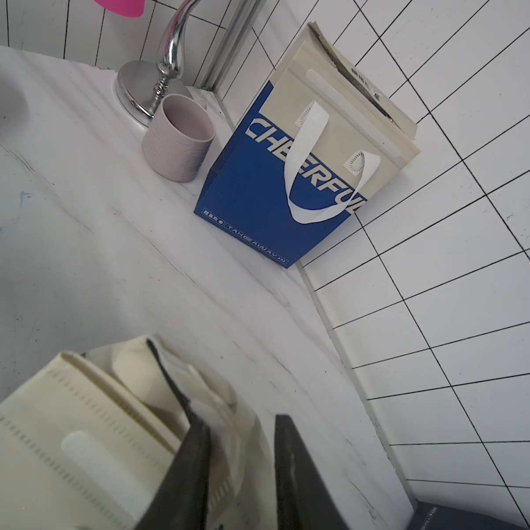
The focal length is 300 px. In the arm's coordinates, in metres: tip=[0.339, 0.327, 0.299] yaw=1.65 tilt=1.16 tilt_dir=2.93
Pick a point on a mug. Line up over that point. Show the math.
Mug: at (179, 140)
Spot straight below the gripper: (244, 433)
Gap right in the image ~ 0.002 m
Gap up in the image ~ 0.381 m
Image right, in the arm's axes = (cos(yaw), sin(yaw)) = (cos(1.65), sin(1.65)) = (-0.079, 0.997)
Image up, in the arm's axes = (-sin(yaw), cos(yaw)) = (-0.997, -0.079)
Move = gap right * image right + gap up * image up = 0.002 * (-0.079, 0.997) + 0.381 * (-0.997, -0.079) = (-0.380, -0.028) m
Target = tip + move = (0.339, 0.327) + (-0.380, -0.028) = (-0.041, 0.299) m
Distance to move = sqrt((-0.380)**2 + (-0.028)**2) = 0.381 m
Lined up before moving (within 0.02 m)? 0.381 >= 0.02, so no
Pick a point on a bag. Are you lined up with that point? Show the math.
Bag: at (314, 149)
Spot straight below the gripper: (244, 433)
Gap right in the image ~ 0.145 m
Gap up in the image ~ 0.324 m
Image right, in the arm's axes = (cos(yaw), sin(yaw)) = (cos(1.65), sin(1.65)) = (-0.079, 0.997)
Image up, in the arm's axes = (-sin(yaw), cos(yaw)) = (-0.997, -0.079)
Move = gap right * image right + gap up * image up = 0.145 * (-0.079, 0.997) + 0.324 * (-0.997, -0.079) = (-0.334, 0.119) m
Target = tip + move = (0.339, 0.327) + (-0.334, 0.119) = (0.005, 0.446) m
Distance to move = sqrt((-0.334)**2 + 0.119**2) = 0.355 m
Lined up (within 0.02 m)? 0.355 >= 0.02, so no
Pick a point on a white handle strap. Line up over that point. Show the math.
White handle strap: at (305, 216)
Spot straight below the gripper: (244, 433)
Gap right in the image ~ 0.195 m
Gap up in the image ~ 0.299 m
Image right, in the arm's axes = (cos(yaw), sin(yaw)) = (cos(1.65), sin(1.65)) = (-0.079, 0.997)
Image up, in the arm's axes = (-sin(yaw), cos(yaw)) = (-0.997, -0.079)
Move = gap right * image right + gap up * image up = 0.195 * (-0.079, 0.997) + 0.299 * (-0.997, -0.079) = (-0.314, 0.171) m
Target = tip + move = (0.339, 0.327) + (-0.314, 0.171) = (0.025, 0.498) m
Distance to move = sqrt((-0.314)**2 + 0.171**2) = 0.358 m
Lined up before moving (within 0.02 m)? 0.358 >= 0.02, so no
